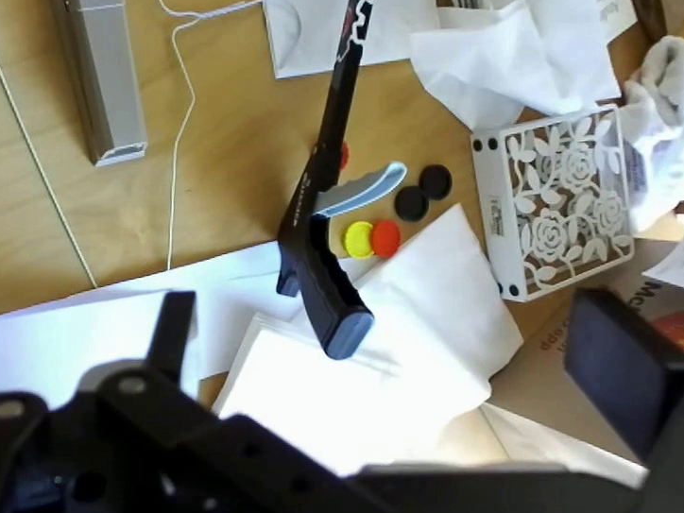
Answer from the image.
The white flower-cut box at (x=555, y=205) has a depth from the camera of 25.8 inches.
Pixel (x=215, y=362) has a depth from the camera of 20.7 inches.
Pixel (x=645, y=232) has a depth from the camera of 30.3 inches.
